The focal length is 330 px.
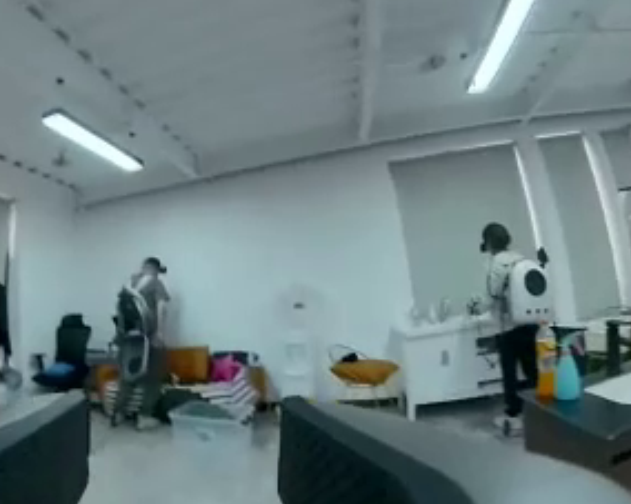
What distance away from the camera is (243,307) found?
3.549 meters

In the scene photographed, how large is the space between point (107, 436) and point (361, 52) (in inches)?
149.02

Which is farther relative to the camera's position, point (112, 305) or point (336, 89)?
point (112, 305)

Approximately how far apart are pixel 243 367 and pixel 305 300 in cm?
91.8

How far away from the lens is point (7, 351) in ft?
7.016

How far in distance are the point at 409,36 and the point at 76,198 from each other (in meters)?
4.295

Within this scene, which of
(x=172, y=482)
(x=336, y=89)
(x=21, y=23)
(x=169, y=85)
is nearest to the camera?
(x=21, y=23)

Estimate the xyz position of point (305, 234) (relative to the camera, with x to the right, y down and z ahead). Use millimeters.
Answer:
(-100, -188, 3639)

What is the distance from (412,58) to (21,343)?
4.748 m

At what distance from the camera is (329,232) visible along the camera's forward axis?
3.638 m

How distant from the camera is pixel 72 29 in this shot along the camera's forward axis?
55.12 inches

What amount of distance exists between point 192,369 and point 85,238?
230.1 centimetres

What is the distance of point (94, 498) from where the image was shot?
1445 millimetres

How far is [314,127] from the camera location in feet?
11.448

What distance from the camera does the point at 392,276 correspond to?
3558 mm

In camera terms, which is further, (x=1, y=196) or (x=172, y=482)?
(x=1, y=196)

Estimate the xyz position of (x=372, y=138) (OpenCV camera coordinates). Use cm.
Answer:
(62.1, -115.0, 351.2)

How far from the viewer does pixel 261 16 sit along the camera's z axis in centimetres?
182.8

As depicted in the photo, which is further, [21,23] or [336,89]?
[336,89]

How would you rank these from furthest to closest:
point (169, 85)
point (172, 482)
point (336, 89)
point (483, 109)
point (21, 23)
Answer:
1. point (483, 109)
2. point (336, 89)
3. point (169, 85)
4. point (172, 482)
5. point (21, 23)

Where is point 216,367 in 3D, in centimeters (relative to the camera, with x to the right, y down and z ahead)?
(-97.2, 122.9, 332.6)

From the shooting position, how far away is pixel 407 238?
3.622m

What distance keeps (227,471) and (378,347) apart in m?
1.909
